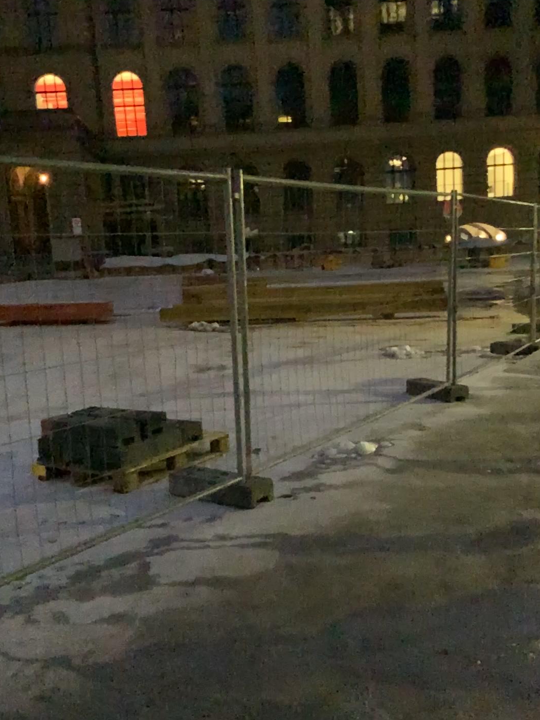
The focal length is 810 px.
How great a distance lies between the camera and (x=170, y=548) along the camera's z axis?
165 inches

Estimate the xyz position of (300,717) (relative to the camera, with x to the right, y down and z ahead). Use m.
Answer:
(0.10, 1.19, 2.65)

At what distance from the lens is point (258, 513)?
15.2 feet

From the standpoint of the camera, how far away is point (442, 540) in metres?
4.15

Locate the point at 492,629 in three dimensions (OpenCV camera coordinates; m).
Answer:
(0.89, 1.08, 3.19)

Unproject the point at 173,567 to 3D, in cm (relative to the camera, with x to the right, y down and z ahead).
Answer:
(-47, 102, 395)

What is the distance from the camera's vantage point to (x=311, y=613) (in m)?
3.42

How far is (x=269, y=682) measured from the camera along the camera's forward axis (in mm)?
2880

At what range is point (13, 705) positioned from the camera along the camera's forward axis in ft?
9.17

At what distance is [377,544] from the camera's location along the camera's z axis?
4.15 m

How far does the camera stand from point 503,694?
272 centimetres

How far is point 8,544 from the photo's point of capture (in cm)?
424
